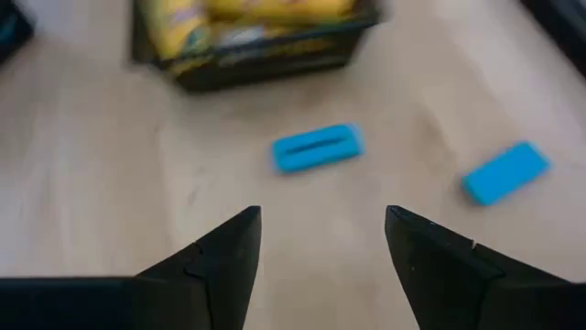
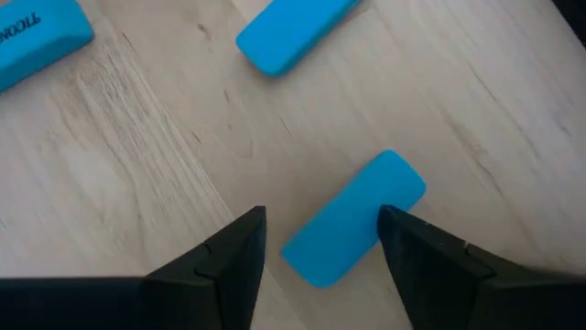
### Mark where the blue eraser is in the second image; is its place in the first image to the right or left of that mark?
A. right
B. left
A

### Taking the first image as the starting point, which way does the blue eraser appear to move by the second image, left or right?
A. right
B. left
B

